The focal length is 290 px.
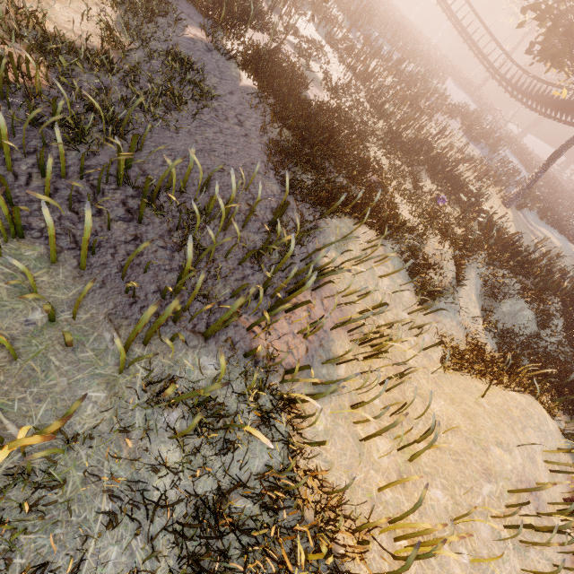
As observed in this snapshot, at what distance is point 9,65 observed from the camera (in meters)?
5.05

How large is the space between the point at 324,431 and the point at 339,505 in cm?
112

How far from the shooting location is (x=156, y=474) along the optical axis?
3258mm

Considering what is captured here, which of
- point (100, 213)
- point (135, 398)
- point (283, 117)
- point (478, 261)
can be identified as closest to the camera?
point (135, 398)

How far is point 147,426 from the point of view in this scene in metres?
3.20

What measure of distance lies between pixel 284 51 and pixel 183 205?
12.1 metres

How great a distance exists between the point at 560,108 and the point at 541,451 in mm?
27591

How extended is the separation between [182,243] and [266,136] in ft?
18.2

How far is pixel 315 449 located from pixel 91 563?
3178 millimetres

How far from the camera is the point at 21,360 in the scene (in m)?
3.13

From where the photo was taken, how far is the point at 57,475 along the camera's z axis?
264 centimetres

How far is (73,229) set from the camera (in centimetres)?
418

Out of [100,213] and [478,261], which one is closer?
[100,213]

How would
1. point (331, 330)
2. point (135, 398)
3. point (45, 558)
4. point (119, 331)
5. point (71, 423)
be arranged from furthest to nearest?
1. point (331, 330)
2. point (119, 331)
3. point (135, 398)
4. point (71, 423)
5. point (45, 558)

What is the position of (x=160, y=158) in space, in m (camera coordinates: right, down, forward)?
(-2.58, -2.62, 5.84)

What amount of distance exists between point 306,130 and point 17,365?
9.56 m

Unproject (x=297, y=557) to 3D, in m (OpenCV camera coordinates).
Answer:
(0.13, 3.48, 3.69)

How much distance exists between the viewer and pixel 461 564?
4754 mm

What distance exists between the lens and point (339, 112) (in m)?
12.4

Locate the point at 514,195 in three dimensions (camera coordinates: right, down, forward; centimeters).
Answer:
(1761, -705, 2223)

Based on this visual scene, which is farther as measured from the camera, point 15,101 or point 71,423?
point 15,101

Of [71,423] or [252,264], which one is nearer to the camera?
[71,423]

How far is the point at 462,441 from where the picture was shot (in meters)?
6.62
